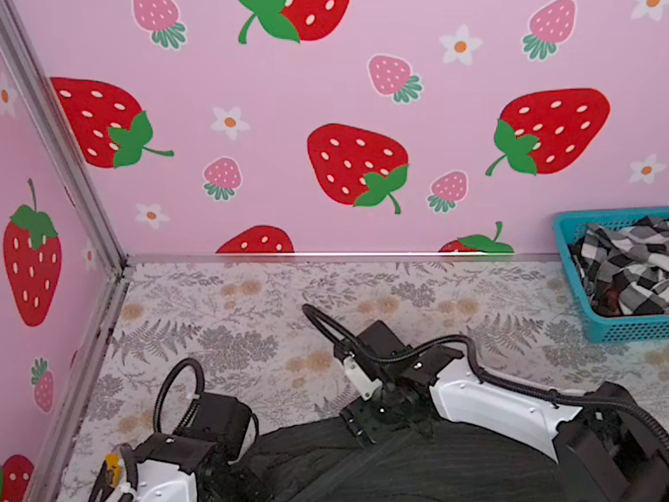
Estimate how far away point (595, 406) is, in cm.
60.0
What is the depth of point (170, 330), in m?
1.131
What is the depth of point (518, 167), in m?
1.115
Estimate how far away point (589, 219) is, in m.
1.168
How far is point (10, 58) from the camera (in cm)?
91.8
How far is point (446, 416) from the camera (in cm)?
72.1
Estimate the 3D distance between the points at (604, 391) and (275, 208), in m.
0.765
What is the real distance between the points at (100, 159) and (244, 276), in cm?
31.7
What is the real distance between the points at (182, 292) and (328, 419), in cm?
39.7
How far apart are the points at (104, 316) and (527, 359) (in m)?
0.790
